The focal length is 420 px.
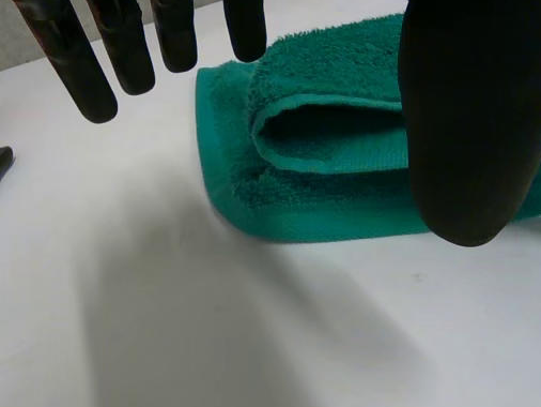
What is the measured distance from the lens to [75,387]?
0.520 feet

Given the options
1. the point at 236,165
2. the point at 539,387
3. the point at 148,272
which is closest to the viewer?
the point at 539,387

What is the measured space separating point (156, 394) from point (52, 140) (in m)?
0.257

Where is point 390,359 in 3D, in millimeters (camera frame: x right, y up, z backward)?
(41, -53, -148)

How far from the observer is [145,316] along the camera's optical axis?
0.586 ft

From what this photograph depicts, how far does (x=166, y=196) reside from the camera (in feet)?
0.803

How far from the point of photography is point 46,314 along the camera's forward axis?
0.189 metres

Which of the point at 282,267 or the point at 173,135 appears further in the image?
the point at 173,135

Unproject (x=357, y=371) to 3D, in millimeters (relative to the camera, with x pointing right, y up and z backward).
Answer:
(30, -57, -147)

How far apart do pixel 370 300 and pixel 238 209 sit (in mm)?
80

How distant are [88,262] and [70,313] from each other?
3.1cm

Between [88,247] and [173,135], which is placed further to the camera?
[173,135]

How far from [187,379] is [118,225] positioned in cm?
10.7

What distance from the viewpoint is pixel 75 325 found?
0.181m

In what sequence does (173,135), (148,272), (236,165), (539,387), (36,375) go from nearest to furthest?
(539,387) < (36,375) < (148,272) < (236,165) < (173,135)

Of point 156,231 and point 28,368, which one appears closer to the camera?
point 28,368

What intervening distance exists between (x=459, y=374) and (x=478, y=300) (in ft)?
0.106

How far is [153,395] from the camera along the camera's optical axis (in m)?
0.151

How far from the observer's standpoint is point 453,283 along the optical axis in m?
0.168

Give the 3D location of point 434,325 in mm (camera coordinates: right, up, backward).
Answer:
(59, -44, -156)

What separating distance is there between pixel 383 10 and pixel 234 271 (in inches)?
14.69

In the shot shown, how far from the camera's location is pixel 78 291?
0.643 ft

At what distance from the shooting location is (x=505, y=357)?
14.4cm
